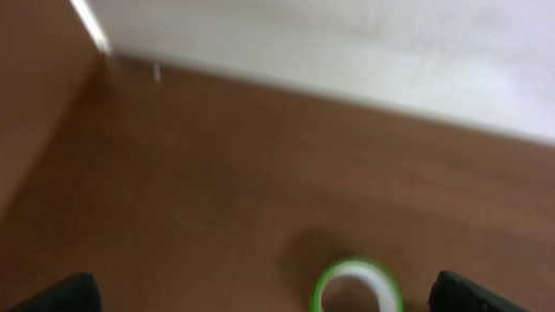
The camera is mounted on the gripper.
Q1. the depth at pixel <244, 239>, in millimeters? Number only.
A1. 430

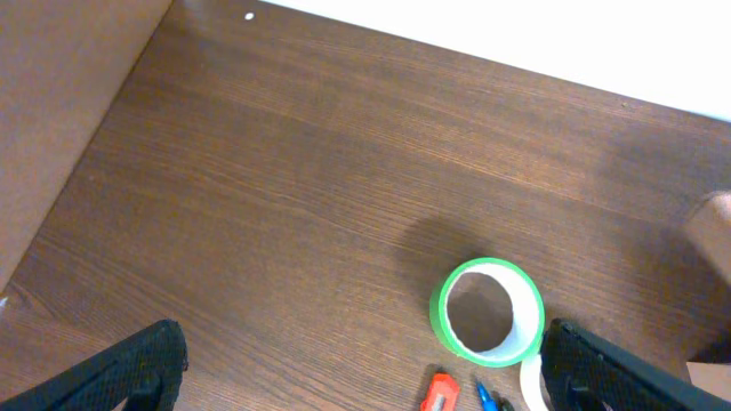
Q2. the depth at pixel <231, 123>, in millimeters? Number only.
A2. 425

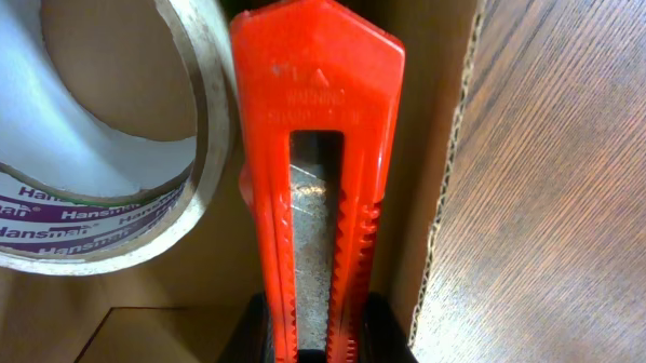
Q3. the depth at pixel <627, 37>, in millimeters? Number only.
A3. 140

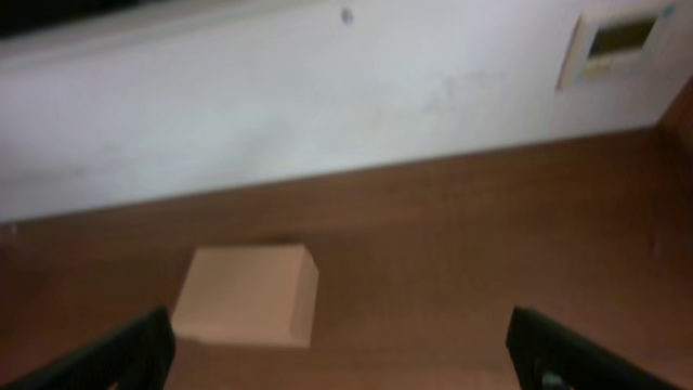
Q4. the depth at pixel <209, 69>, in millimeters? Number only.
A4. 581

